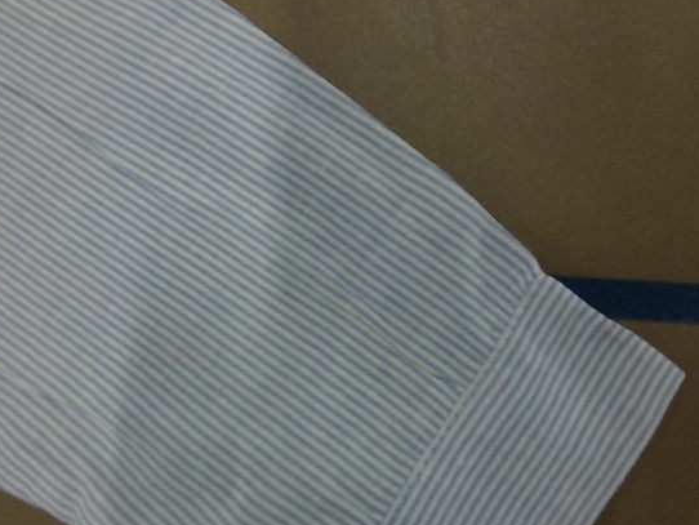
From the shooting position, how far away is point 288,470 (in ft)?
0.489

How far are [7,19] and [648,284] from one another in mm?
186

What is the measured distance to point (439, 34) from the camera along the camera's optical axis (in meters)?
0.156

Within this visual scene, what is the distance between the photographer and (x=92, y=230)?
162mm

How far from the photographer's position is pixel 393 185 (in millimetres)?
153

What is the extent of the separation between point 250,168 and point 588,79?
9.0 cm

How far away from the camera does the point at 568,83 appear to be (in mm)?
152

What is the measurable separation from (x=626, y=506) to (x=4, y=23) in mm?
209

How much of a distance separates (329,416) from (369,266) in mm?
39

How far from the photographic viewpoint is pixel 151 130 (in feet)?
0.531

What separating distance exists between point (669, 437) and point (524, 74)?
9.8 cm

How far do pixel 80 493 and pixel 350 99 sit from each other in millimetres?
125

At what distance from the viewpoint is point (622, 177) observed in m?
0.149

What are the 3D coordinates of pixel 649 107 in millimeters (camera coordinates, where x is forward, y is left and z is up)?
(149, -75, 39)

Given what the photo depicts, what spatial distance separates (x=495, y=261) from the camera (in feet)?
0.487

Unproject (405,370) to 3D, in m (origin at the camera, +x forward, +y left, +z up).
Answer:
(0.150, -0.014, -0.027)

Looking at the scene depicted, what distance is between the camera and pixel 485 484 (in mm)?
145

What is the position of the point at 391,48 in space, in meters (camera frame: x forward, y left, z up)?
(0.157, -0.011, 0.056)
